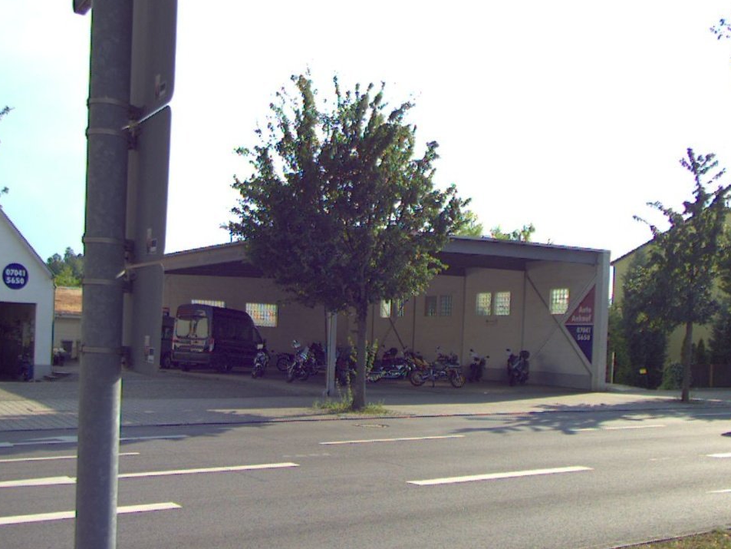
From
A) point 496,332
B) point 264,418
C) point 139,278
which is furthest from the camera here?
point 496,332

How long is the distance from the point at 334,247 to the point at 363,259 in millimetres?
741

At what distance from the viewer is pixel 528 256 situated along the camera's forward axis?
110ft

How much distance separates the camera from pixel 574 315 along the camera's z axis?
102ft

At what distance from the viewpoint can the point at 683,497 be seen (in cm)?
814

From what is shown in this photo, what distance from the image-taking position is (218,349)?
31414mm

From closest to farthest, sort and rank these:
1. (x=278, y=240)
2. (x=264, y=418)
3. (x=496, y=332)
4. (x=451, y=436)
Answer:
(x=451, y=436), (x=264, y=418), (x=278, y=240), (x=496, y=332)

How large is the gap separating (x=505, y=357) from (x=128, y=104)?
2913 cm

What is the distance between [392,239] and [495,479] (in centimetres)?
999

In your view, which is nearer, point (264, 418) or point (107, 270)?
point (107, 270)

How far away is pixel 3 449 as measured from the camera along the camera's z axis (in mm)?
9785

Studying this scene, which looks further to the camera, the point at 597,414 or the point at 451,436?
the point at 597,414

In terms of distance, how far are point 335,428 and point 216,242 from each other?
48.7 ft

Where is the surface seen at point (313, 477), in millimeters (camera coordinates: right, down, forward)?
(-609, 2264, 8646)

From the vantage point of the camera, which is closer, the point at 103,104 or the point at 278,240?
the point at 103,104

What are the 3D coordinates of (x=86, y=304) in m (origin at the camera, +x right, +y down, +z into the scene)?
(-0.88, 0.09, 2.30)

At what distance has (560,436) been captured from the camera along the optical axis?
44.7 feet

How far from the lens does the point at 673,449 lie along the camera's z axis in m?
12.4

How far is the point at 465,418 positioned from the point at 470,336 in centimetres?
1975

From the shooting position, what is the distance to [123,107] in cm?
242

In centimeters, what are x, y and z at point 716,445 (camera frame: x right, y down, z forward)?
(571, 273, 1303)

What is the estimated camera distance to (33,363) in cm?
2618

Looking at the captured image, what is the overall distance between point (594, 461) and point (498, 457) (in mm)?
1259
